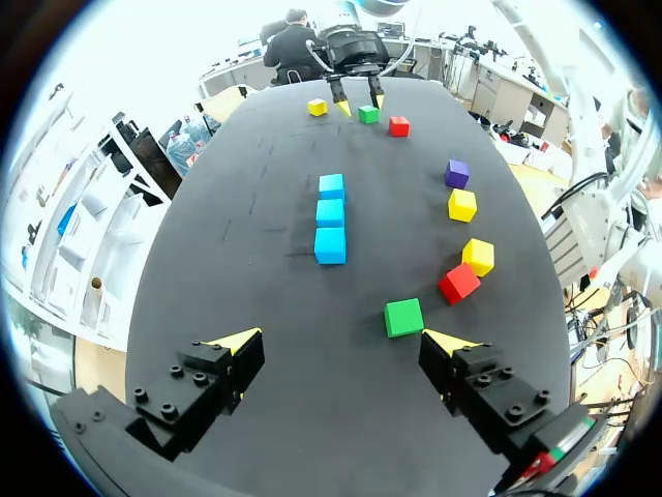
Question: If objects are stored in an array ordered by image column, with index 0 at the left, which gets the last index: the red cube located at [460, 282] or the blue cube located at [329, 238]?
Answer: the red cube

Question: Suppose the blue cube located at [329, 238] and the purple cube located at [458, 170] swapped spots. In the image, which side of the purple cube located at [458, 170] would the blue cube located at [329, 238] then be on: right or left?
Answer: right

